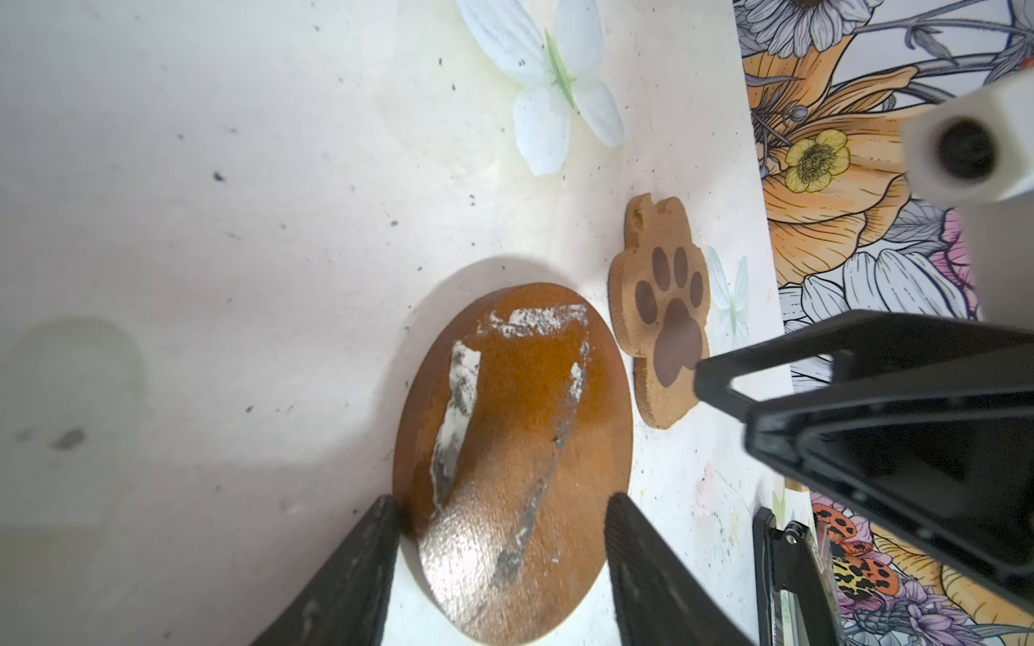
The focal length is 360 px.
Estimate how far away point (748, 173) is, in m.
0.36
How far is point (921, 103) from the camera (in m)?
0.35
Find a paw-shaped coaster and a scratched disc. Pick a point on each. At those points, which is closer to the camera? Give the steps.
Paw-shaped coaster: pixel (658, 272), depth ≈ 20.1 cm
Scratched disc: pixel (515, 427), depth ≈ 11.6 cm
Depths: 11.6 < 20.1
Answer: scratched disc
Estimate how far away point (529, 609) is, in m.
0.11
